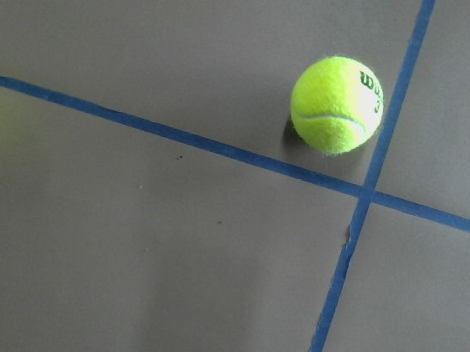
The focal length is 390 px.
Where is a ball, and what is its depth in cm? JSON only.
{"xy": [337, 94], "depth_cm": 26.0}
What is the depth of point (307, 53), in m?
0.325
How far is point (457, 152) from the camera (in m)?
0.317
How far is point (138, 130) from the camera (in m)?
0.334
